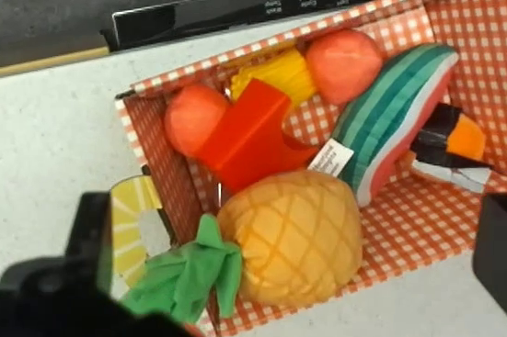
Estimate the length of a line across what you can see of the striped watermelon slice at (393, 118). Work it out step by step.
Real span ≈ 4.6 cm
Edge pixels: (359, 96), (415, 132)
Span in the image = √((415 - 359)² + (132 - 96)²) = 67 px
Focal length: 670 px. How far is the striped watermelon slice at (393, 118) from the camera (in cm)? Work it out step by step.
Distance = focal length · real span / span in the image = 670 · 4.6 / 67 = 46.0 cm
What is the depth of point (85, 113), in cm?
50.4
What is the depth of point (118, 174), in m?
0.517
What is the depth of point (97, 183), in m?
0.516
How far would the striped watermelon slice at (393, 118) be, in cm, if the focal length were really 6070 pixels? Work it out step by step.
Distance = focal length · real span / span in the image = 6070 · 4.6 / 67 = 416.7 cm
